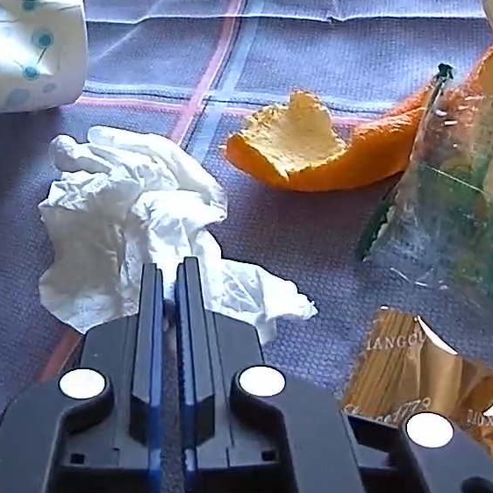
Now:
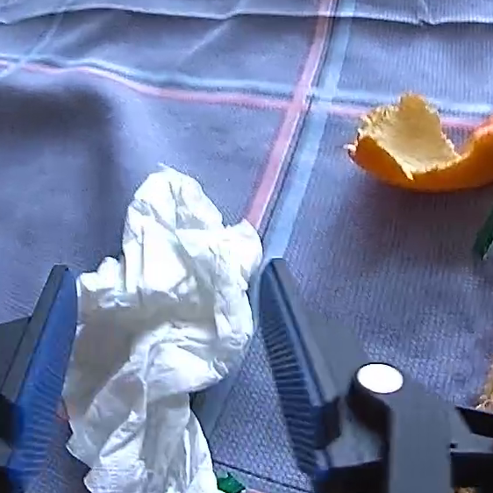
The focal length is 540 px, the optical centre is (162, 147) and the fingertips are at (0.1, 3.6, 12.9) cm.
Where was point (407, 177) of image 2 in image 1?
[282, 176]
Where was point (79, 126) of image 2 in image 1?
out of view
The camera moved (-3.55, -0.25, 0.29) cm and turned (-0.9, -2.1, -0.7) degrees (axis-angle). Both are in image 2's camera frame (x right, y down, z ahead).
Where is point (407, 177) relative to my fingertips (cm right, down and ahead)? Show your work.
In image 1: (282, 176)
Lens distortion: too large to triangulate
Depth ≈ 15.9 cm
Right of the camera ≈ 7.8 cm
Down from the camera ≈ 1.0 cm
Offset = (right, down, depth) - fingertips = (7.8, 1.0, 15.9) - (0.1, 3.6, 12.9) = (7.7, -2.6, 3.0) cm
Would closing now pinch that exact spot? no
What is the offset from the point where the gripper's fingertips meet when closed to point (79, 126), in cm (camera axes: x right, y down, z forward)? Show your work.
In image 1: out of view, so can't triangulate
Depth ≈ 24.8 cm
Right of the camera = (x - centre x) × depth / focal length = (79 - 162) × 24.8 / 540 = -3.8 cm
Down from the camera = (y - centre y) × depth / focal length = (126 - 147) × 24.8 / 540 = -1.0 cm
Offset = (right, down, depth) - fingertips = (-3.8, -1.0, 24.8) - (0.1, 3.6, 12.9) = (-3.9, -4.6, 11.9) cm
Would closing now pinch that exact spot? no
